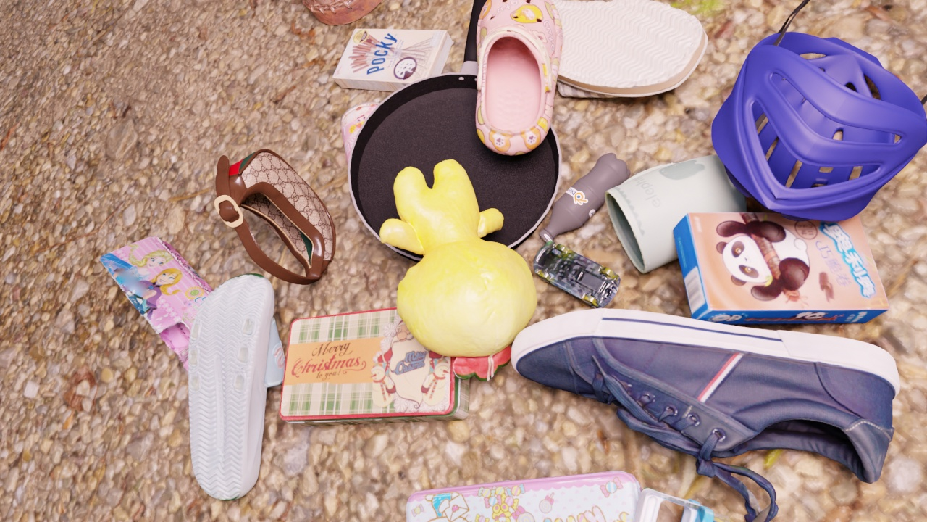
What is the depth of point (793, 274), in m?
0.521
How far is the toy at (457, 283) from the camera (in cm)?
61.5
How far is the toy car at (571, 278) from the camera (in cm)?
64.5
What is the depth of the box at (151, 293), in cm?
83.2
